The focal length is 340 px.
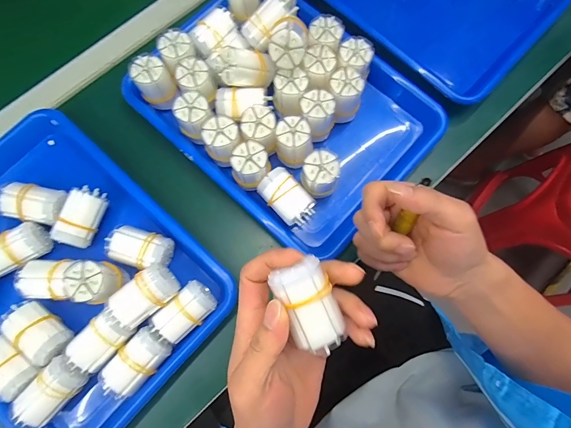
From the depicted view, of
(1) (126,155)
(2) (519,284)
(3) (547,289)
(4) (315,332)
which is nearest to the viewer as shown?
(4) (315,332)

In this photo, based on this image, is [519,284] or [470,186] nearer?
[519,284]

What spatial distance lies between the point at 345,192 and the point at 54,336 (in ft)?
1.120

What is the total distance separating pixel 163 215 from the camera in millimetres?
369

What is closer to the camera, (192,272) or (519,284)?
(519,284)

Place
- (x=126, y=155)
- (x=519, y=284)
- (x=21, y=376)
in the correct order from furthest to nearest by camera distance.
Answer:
(x=126, y=155)
(x=21, y=376)
(x=519, y=284)

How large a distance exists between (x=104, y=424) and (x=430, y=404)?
0.359 metres

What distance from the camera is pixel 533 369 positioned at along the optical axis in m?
0.320

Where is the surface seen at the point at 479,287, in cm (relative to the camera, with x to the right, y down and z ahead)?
(16.6, 6.3, 28.5)

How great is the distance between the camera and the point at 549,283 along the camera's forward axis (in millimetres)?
1108

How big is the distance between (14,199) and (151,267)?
176mm

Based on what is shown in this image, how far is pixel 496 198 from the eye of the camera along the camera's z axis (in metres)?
1.289

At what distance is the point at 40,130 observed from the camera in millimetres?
406

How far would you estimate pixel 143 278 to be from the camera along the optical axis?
12.49 inches

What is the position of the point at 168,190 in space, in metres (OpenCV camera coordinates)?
(-0.142, -0.028, 0.409)

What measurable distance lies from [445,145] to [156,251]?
0.391 meters

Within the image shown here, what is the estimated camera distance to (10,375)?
324 millimetres

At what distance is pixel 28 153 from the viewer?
41.3cm

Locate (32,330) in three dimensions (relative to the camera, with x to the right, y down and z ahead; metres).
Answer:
(-0.247, 0.114, 0.329)

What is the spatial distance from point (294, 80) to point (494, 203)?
1.259 m

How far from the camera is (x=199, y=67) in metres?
0.372

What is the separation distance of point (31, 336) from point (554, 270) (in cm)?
133.5
